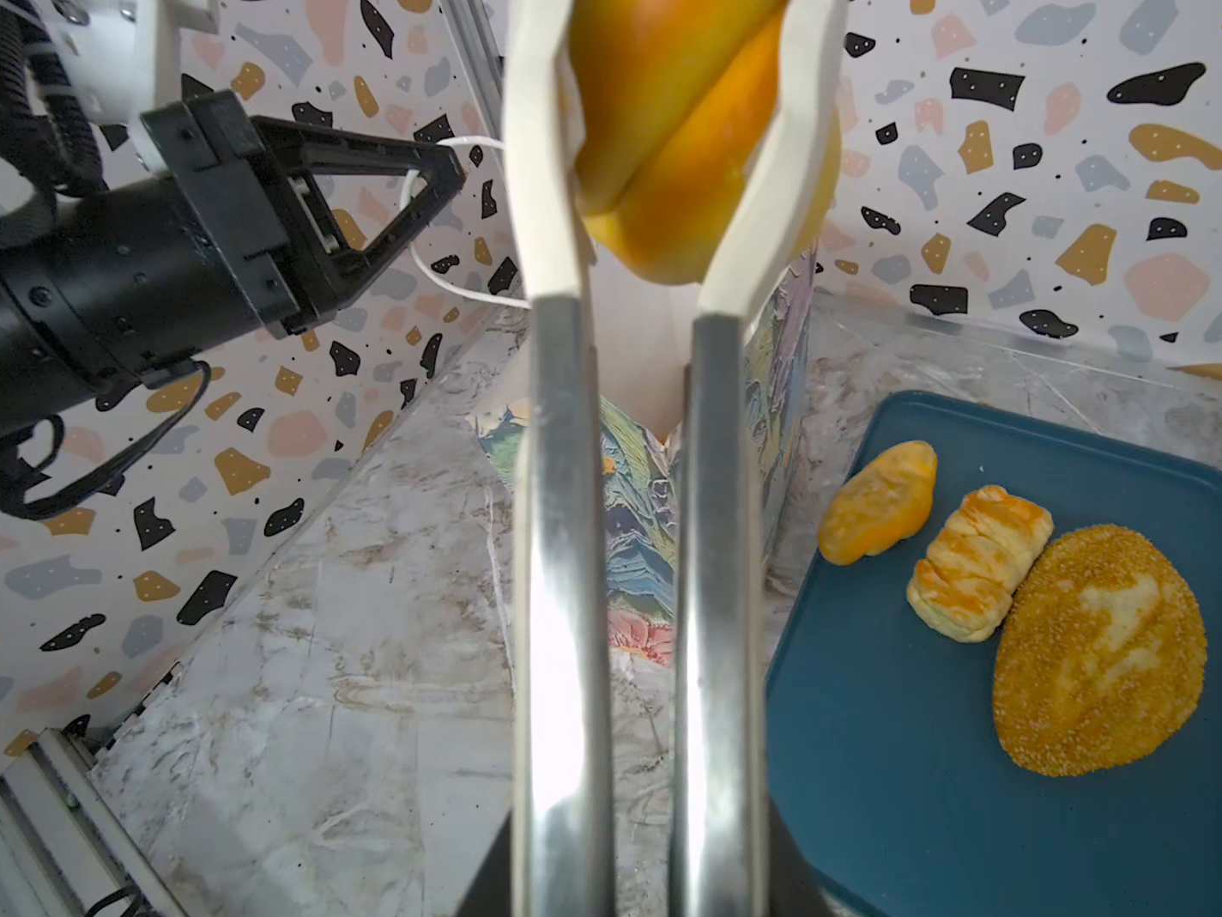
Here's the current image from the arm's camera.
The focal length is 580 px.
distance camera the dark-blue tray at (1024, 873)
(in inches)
13.2 inches.
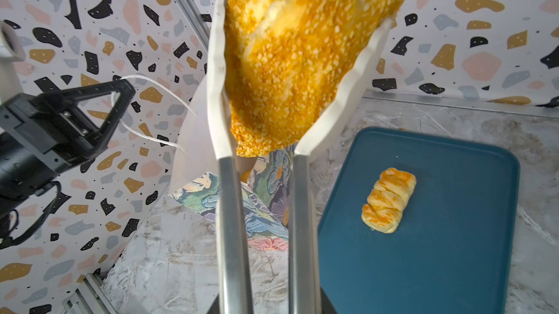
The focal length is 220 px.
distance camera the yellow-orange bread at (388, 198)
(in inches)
14.7 inches.
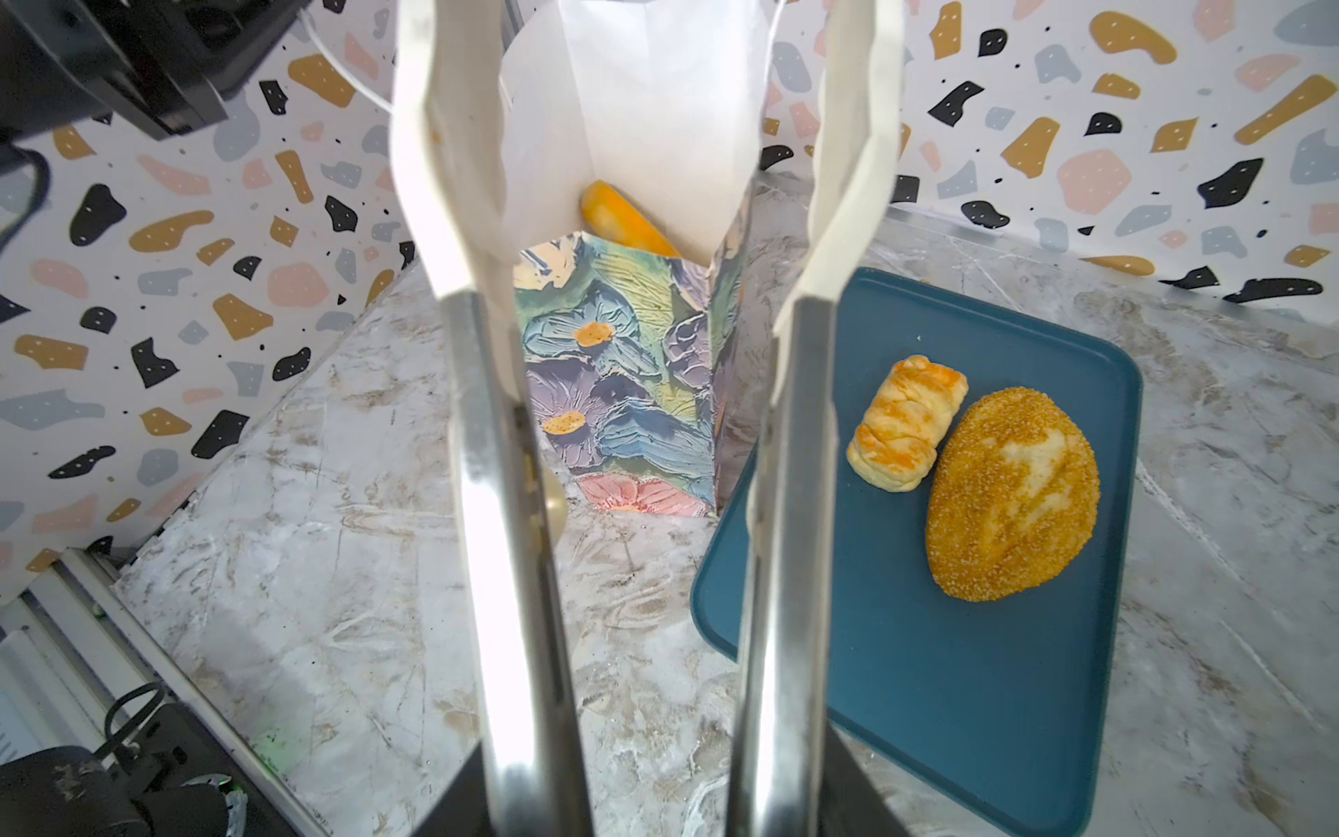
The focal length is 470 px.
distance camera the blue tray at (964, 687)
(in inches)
12.8 inches.
